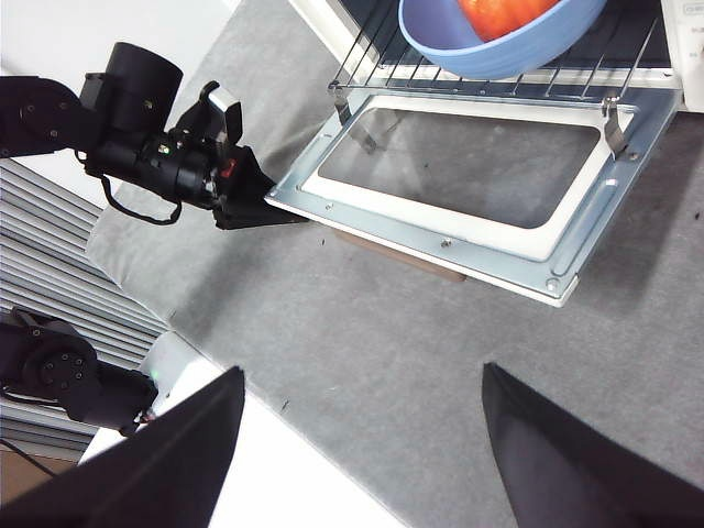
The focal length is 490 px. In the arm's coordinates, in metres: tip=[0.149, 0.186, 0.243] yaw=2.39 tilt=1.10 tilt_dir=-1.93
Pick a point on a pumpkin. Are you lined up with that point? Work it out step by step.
Pumpkin: pixel (495, 19)
Spot straight below the gripper: (599, 502)
Error right in the picture ≈ 0.034 m, after correcting for the viewing angle (in raw pixels, the point is left of the landing spot)
Error up in the picture ≈ 0.259 m
Picture right, in the arm's axes = (cos(yaw), sin(yaw)) = (cos(2.39), sin(2.39)) = (-0.731, 0.683)
Picture up, in the arm's axes = (-sin(yaw), cos(yaw)) = (-0.683, -0.731)
Move = error right * picture right + error up * picture up = 0.034 * (-0.731, 0.683) + 0.259 * (-0.683, -0.731) = (-0.202, -0.166) m
Goal = tip + move = (0.149, 0.186) + (-0.202, -0.166) = (-0.053, 0.020) m
Length of the move = sqrt((-0.202)^2 + (-0.166)^2) = 0.261 m
Lined up (within 0.02 m)? 0.261 >= 0.02, so no
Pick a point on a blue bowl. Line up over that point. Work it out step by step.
Blue bowl: pixel (436, 26)
Spot straight below the gripper: (599, 502)
Error right in the picture ≈ -0.003 m
Error up in the picture ≈ 0.279 m
Picture right, in the arm's axes = (cos(yaw), sin(yaw)) = (cos(2.39), sin(2.39)) = (-0.731, 0.683)
Picture up, in the arm's axes = (-sin(yaw), cos(yaw)) = (-0.683, -0.731)
Move = error right * picture right + error up * picture up = -0.003 * (-0.731, 0.683) + 0.279 * (-0.683, -0.731) = (-0.188, -0.206) m
Goal = tip + move = (0.149, 0.186) + (-0.188, -0.206) = (-0.039, -0.020) m
Length of the move = sqrt((-0.188)^2 + (-0.206)^2) = 0.279 m
Lined up to begin with (within 0.02 m)? 0.279 >= 0.02, so no
